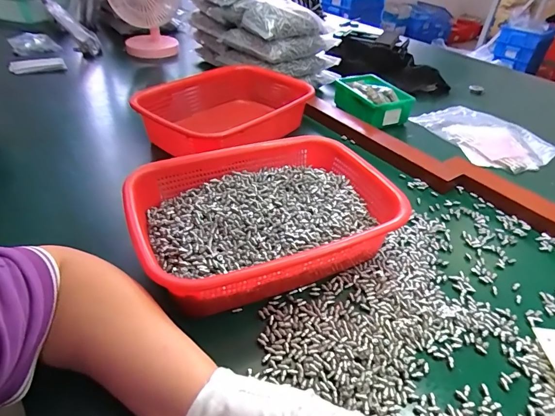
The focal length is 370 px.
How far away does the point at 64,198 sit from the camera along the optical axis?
1128 millimetres

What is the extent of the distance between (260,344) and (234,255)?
9.1cm

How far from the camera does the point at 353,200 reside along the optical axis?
18.02 inches

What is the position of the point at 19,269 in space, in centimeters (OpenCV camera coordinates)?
(-18.8, 4.5, 26.8)

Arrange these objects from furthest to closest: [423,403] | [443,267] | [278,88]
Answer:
[278,88] → [443,267] → [423,403]

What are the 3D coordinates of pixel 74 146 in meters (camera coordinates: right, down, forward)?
(-0.567, -0.173, 1.027)

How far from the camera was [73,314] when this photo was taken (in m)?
0.28

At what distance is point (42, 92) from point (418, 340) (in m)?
0.98

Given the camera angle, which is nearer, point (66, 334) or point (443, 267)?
point (66, 334)

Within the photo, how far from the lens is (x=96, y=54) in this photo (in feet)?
3.09

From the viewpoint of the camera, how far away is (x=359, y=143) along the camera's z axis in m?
0.65

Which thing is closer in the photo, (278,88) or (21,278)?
(21,278)

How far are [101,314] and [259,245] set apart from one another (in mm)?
167

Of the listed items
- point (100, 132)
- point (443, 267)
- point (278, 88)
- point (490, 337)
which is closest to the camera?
point (490, 337)

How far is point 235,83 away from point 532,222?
1.817 ft

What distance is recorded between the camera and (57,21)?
3.004ft

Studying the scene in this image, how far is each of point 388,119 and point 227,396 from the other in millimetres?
606

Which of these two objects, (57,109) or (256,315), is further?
(57,109)

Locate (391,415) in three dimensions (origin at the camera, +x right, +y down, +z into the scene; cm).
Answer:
(9.1, 16.5, 29.4)

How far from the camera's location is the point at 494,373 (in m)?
0.33

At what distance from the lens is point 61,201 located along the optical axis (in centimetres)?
113.8

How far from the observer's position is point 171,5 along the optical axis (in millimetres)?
1031

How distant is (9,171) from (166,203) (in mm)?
902
